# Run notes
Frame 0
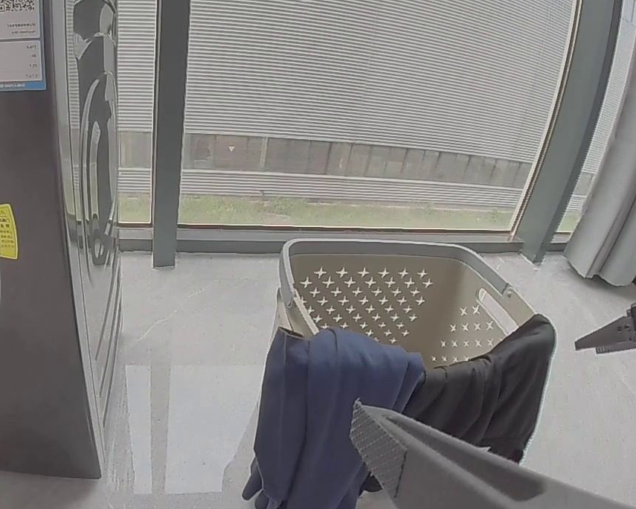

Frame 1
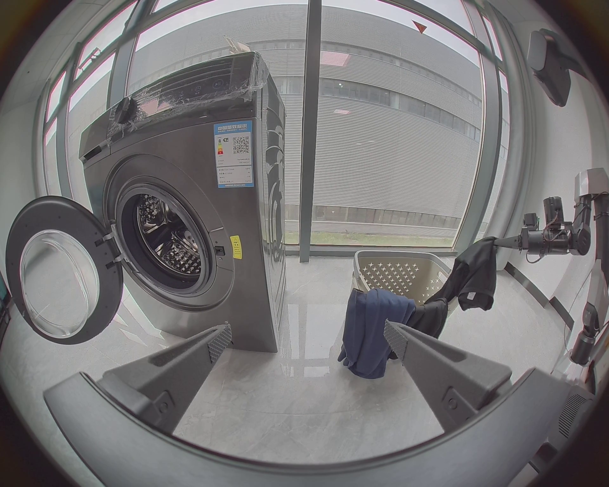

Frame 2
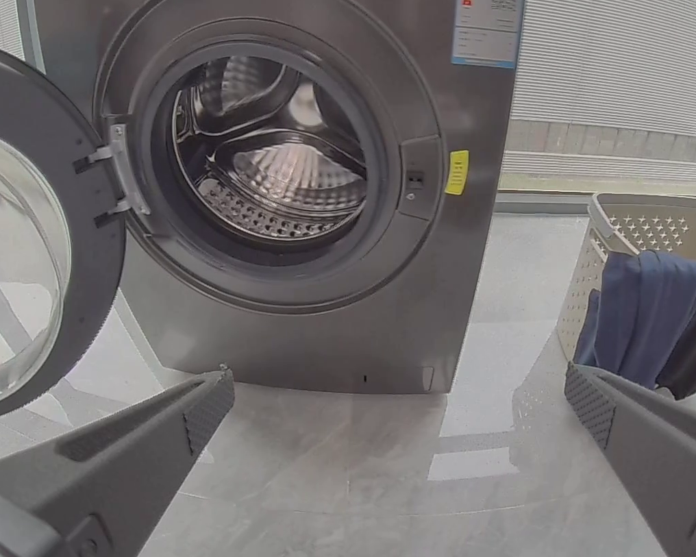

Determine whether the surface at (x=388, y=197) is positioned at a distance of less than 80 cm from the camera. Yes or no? Yes.
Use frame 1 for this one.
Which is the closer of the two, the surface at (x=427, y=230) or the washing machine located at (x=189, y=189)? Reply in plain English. The washing machine located at (x=189, y=189), it seems.
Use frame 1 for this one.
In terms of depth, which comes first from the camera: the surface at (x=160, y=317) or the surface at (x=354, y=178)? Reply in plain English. the surface at (x=160, y=317)
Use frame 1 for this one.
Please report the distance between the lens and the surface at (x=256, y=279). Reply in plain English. About 36.5 cm.
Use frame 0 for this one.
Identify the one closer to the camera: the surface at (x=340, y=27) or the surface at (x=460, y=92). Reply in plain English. Looks like the surface at (x=340, y=27).
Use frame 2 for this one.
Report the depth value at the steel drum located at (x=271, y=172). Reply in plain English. Around 70.2 cm.
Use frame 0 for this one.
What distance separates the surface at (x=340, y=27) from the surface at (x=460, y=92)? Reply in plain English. Somewhere around 49.9 cm.
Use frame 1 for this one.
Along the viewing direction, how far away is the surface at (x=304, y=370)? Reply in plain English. 50.8 cm or so.
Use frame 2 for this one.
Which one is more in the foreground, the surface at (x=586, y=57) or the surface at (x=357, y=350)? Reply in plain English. The surface at (x=357, y=350) is nearer.
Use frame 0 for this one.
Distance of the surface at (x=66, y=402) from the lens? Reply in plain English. About 38.0 cm from the camera.
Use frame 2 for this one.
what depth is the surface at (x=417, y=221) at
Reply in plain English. Approximately 42.7 cm.
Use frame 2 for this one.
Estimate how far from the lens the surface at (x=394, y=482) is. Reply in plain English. Roughly 58.0 cm.
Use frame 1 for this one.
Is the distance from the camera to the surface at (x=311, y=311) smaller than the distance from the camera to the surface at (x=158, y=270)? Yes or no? No.
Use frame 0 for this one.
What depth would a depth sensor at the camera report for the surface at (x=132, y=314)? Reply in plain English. The surface at (x=132, y=314) sits about 85.4 cm away.
